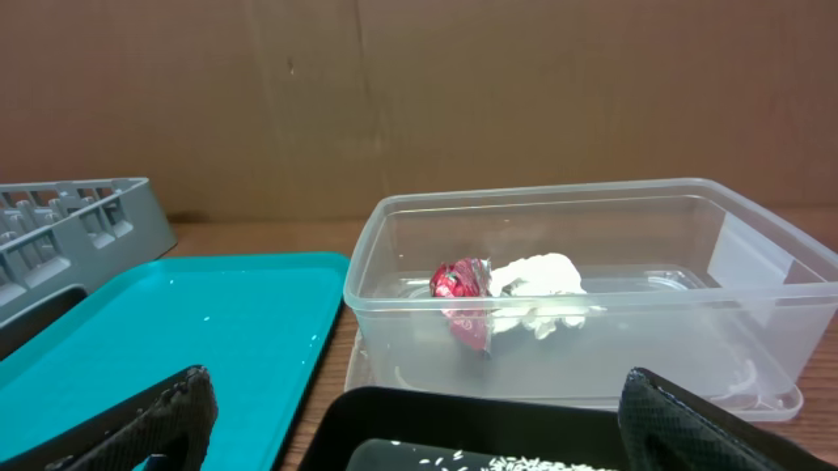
In the gripper's forward direction, the gap from the tips to the red wrapper measures 271 millimetres.
Centering the tool tip on the teal tray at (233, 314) calls for a sideways translation of 193 millimetres to the left.
Looking down the gripper's axis, the fingertips are behind the teal tray by 296 millimetres.
The side-to-side move that centers the gripper on the red wrapper is 41 millimetres to the right.
